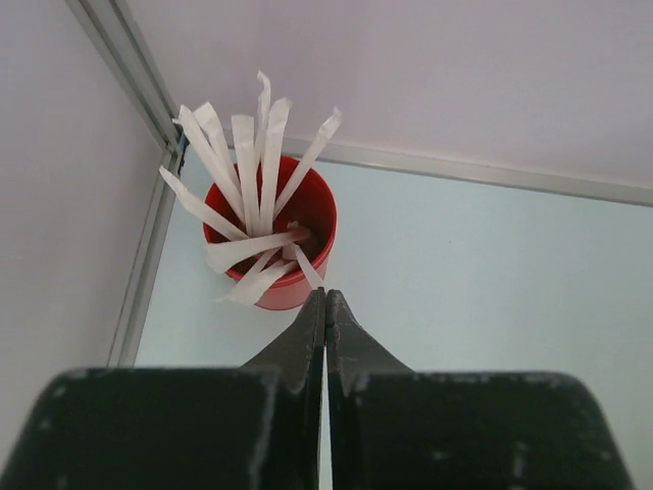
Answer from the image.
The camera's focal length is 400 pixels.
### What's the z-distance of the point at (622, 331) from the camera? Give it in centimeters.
45.6

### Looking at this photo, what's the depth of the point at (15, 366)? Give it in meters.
0.308

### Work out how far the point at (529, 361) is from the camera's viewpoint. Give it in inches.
17.2

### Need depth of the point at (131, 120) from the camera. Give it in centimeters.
43.0

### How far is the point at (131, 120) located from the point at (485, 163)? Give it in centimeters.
42.0

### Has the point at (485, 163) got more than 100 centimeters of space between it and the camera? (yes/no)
No.

